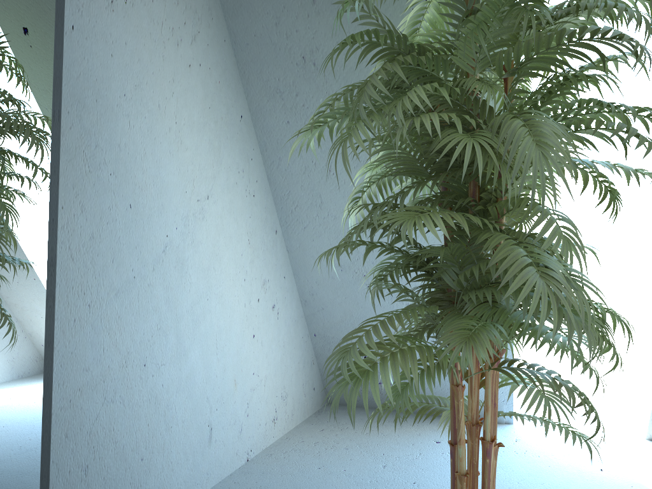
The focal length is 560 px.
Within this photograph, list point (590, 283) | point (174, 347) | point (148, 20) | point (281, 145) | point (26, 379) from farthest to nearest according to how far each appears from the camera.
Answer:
1. point (281, 145)
2. point (174, 347)
3. point (148, 20)
4. point (26, 379)
5. point (590, 283)

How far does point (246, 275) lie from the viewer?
251 centimetres

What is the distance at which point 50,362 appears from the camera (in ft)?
4.89

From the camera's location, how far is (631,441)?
9.70 feet

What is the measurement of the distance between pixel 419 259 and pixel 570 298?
491 millimetres

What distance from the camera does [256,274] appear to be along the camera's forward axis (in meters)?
2.61

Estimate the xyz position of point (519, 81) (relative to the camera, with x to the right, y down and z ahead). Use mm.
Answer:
(465, -391, 1353)

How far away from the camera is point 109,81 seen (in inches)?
65.7

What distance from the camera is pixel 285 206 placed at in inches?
109

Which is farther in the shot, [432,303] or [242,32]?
[242,32]

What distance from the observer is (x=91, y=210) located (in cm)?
161

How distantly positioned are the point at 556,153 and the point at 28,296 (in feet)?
4.17

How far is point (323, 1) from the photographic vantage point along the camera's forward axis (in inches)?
84.4

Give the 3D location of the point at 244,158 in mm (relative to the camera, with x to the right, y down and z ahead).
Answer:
(-358, -378, 2473)

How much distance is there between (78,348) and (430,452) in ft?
5.92

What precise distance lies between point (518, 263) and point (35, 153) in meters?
1.20

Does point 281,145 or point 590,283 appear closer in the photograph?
point 590,283

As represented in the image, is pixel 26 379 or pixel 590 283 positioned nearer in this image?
pixel 590 283

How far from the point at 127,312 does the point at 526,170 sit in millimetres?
1283

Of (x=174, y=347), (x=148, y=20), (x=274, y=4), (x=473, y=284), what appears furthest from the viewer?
(x=274, y=4)

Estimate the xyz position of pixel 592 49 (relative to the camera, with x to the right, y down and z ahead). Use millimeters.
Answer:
(597, -436, 1266)

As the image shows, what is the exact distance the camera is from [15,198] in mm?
1387

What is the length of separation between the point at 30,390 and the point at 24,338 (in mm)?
138
